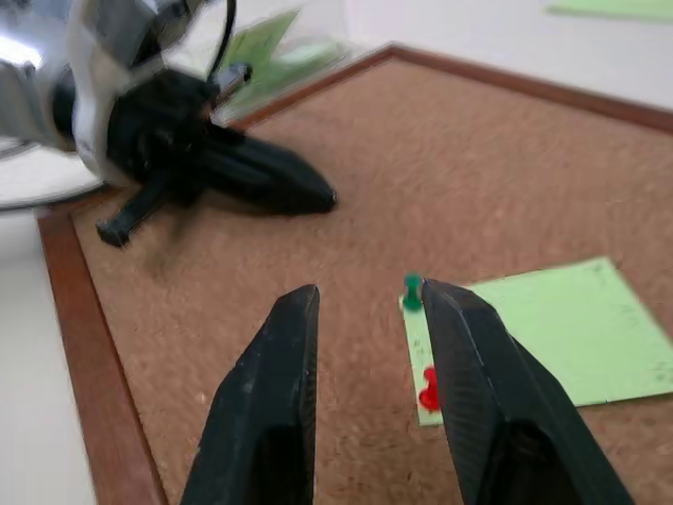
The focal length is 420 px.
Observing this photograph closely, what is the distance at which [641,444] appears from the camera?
0.110m

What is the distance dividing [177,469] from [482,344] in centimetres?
10.7

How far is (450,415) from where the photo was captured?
0.082 meters

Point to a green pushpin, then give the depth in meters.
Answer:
(413, 291), 0.156 meters

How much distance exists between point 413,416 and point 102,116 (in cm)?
17.6

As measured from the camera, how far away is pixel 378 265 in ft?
0.569

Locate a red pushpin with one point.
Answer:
[430,392]

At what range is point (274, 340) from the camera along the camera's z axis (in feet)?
0.241

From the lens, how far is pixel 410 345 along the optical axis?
0.144 m

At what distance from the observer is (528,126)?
0.737 feet

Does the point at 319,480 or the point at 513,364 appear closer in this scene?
the point at 513,364

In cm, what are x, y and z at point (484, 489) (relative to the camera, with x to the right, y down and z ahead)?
(2.5, 3.8, 6.7)

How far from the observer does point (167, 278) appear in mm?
193

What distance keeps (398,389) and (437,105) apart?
19.3cm

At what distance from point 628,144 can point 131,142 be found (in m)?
0.235

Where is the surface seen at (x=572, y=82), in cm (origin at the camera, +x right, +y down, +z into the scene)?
(15.9, -11.4, 27.0)

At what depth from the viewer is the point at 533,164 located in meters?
0.201

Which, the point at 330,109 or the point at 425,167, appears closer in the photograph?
the point at 425,167
